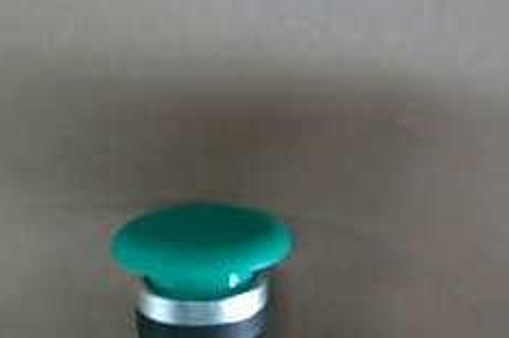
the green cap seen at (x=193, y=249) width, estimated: 3.8 centimeters
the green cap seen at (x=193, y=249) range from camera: 17.6 centimeters
